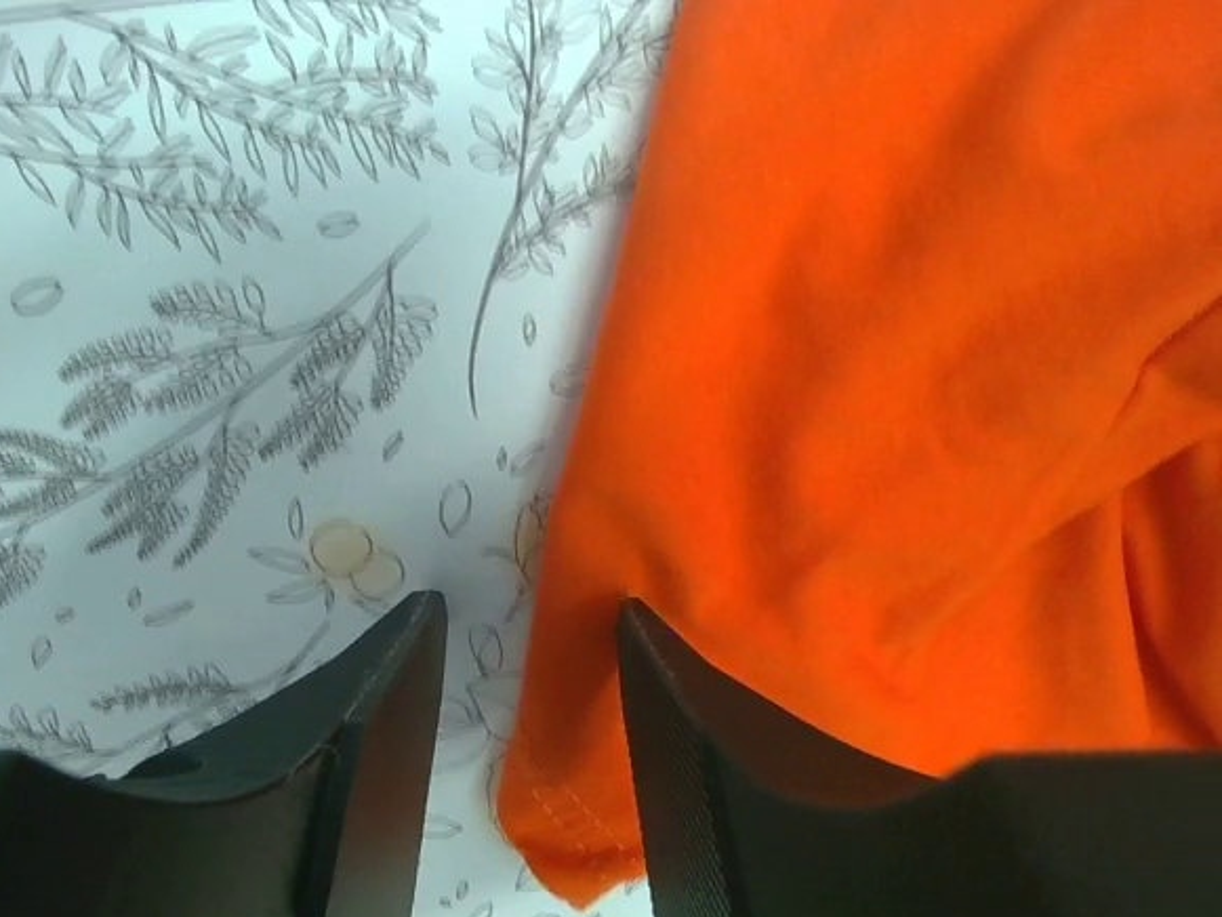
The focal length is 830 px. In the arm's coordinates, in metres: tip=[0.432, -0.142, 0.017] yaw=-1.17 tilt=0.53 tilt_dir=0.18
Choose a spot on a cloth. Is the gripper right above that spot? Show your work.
Cloth: at (897, 451)
Spot straight below the gripper: (524, 610)
Error right in the image ~ 0.064 m
Error up in the image ~ 0.030 m
Image right, in the arm's axes = (cos(yaw), sin(yaw)) = (cos(-1.17), sin(-1.17)) = (0.390, -0.921)
Image up, in the arm's axes = (-sin(yaw), cos(yaw)) = (0.921, 0.390)
Move = error right * image right + error up * image up = 0.064 * (0.390, -0.921) + 0.030 * (0.921, 0.390) = (0.053, -0.047) m
New position = tip + move = (0.432, -0.142) + (0.053, -0.047) = (0.485, -0.189) m
Length of the move = sqrt(0.053**2 + (-0.047)**2) = 0.071 m
Lined up (within 0.02 m)? 0.071 >= 0.02, so no
